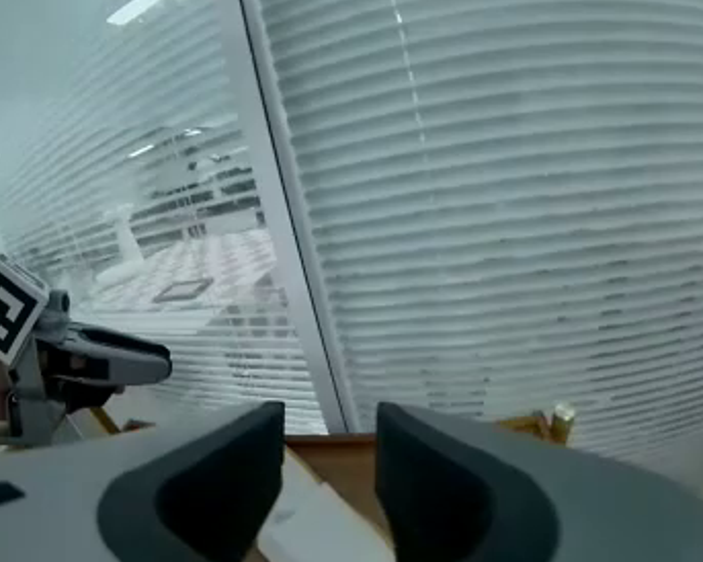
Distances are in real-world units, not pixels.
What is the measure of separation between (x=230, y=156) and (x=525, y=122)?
35.3cm

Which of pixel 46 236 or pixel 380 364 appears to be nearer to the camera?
pixel 380 364

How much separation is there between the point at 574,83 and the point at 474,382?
389 millimetres

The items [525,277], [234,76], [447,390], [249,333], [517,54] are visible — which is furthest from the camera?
[249,333]

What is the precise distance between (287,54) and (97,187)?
416 millimetres

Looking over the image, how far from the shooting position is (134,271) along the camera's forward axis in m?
0.487

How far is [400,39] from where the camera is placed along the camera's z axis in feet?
0.878

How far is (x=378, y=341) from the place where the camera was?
42.3cm

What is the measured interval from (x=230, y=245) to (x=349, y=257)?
0.178 m

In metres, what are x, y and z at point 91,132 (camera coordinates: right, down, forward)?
(-0.442, -0.246, 0.384)

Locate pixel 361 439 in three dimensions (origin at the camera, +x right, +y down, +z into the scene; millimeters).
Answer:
(15, 203, 376)

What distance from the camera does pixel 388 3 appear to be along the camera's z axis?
0.252 m

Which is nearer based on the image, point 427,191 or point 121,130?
point 427,191

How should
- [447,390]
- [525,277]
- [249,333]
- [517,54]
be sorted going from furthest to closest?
[249,333] > [447,390] > [525,277] > [517,54]

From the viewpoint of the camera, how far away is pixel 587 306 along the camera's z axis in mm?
342

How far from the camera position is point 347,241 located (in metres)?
0.372

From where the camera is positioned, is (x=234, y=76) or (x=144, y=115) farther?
(x=144, y=115)

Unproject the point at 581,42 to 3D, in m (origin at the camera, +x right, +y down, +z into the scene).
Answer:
(0.245, -0.238, 0.226)

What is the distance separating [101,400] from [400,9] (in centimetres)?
50.2

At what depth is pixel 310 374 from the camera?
455 millimetres

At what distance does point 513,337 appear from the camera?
381 mm

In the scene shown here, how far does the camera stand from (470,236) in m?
0.341

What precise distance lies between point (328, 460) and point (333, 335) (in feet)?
0.540
